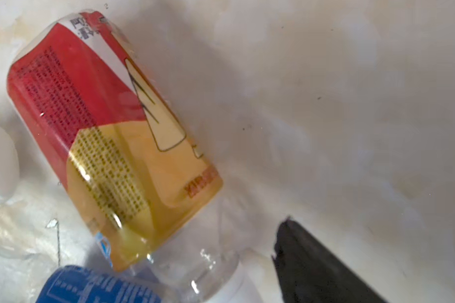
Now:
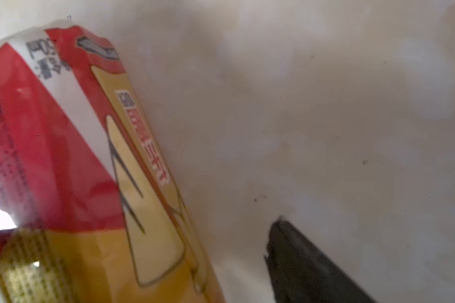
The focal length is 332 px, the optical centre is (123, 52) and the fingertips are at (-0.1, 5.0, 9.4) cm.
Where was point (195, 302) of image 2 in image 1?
[197, 165]
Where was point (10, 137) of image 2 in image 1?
[67, 77]
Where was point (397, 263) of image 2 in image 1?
[342, 166]
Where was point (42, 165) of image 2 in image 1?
[90, 88]
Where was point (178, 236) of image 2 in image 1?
[180, 127]
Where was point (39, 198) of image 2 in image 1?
[91, 107]
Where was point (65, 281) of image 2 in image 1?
[115, 152]
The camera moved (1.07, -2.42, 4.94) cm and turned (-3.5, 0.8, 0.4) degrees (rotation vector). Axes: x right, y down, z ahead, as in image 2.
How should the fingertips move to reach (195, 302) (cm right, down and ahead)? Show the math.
Same point in image 1: (197, 165)
Lens distortion: small
Corrected for the turn = (197, 165) rotated by (3.5, -0.8, -0.4) degrees = (192, 142)
Shift in y = 142 − 302 = -160 px
Pixels from centre = 142 − 52 = 90 px
Depth = (focal length × move down − pixels from centre × move ahead) ÷ shift = (332 × (-2.42) − 90 × 4.94) ÷ (-160) = (-803.44 − 444.6) ÷ (-160) = -1248.04 ÷ (-160) = 7.8 cm
Right of the camera ≈ 1.7 cm
Down from the camera ≈ 5.5 cm
Offset = (right, down, depth) − fingertips = (1.7, 5.5, 7.8) − (-0.1, 5.0, 9.4) = (1.8, 0.5, -1.6) cm
Is that point where the fingertips would close? yes
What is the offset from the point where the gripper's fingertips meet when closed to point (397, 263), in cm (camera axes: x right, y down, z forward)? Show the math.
Same point in image 1: (342, 166)
Lens distortion: small
Corrected for the turn = (342, 166) rotated by (3.5, -0.8, -0.4) degrees = (332, 141)
Shift in y = 141 − 263 = -122 px
Pixels from centre = 141 − 52 = 89 px
Depth = (focal length × move down − pixels from centre × move ahead) ÷ shift = (332 × (-2.42) − 89 × 4.94) ÷ (-122) = (-803.44 − 439.66) ÷ (-122) = -1243.1 ÷ (-122) = 10.2 cm
Right of the camera ≈ 8.5 cm
Down from the camera ≈ 6.1 cm
Offset = (right, down, depth) − fingertips = (8.5, 6.1, 10.2) − (-0.1, 5.0, 9.4) = (8.6, 1.1, 0.8) cm
Is that point where the fingertips would close? no
